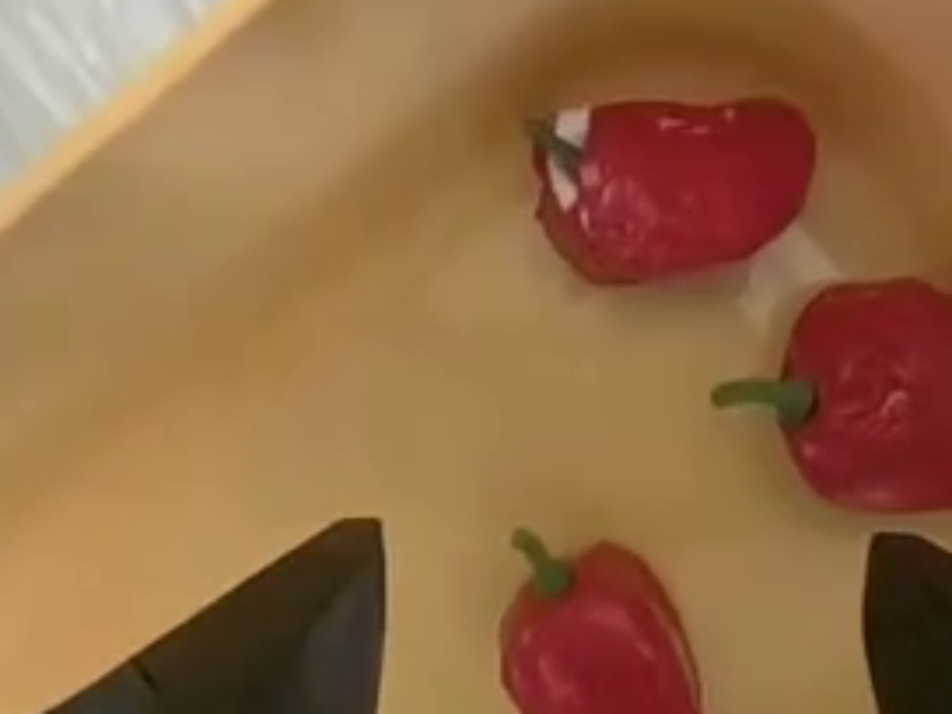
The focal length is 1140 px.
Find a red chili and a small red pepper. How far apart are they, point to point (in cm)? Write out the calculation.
Red chili: at (677, 187), depth ≈ 14.8 cm
Small red pepper: at (901, 397), depth ≈ 16.0 cm
Gap in the image plane ≈ 4.3 cm
Depth gap = 16.0 - 14.8 = 1.2 cm
Straight-line distance = √(gap in the image plane² + depth gap²) = √(4.3² + 1.2²) = 4.5 cm
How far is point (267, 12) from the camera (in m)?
0.102
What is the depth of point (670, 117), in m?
0.148
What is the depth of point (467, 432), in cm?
18.2
